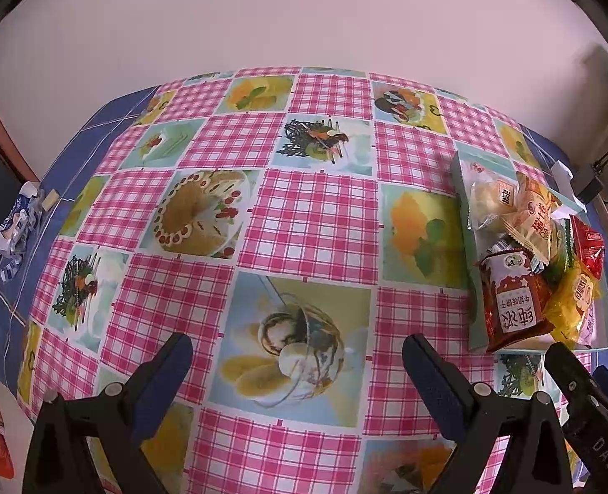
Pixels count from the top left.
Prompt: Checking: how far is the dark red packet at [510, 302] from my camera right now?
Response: 0.141 m

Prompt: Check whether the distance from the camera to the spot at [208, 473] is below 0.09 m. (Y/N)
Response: N

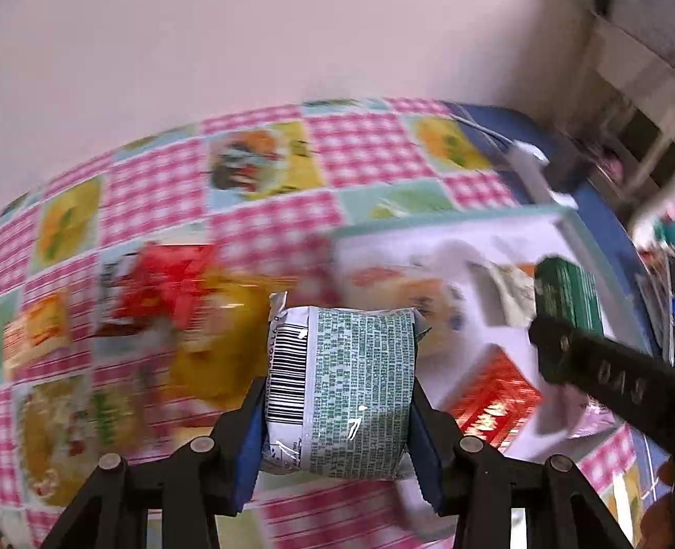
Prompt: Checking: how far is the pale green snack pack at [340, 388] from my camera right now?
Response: 0.095 m

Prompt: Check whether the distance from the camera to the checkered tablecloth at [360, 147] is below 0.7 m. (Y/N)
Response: Y

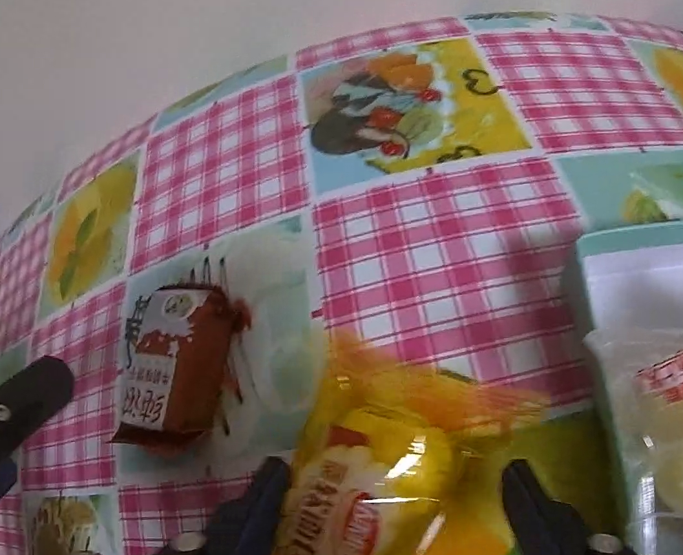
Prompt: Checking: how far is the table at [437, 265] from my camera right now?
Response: 0.165 m

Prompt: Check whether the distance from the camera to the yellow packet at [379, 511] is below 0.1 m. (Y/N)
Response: Y

